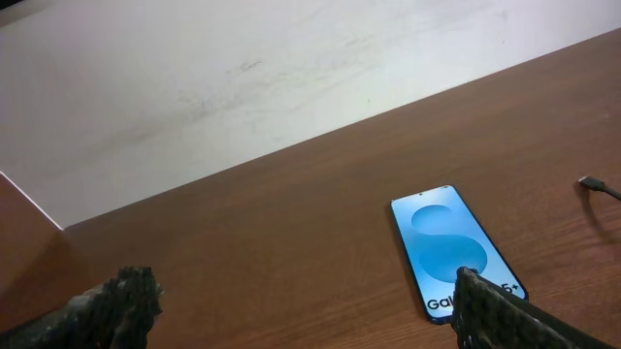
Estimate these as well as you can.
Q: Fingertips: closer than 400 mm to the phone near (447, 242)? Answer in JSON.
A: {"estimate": true}
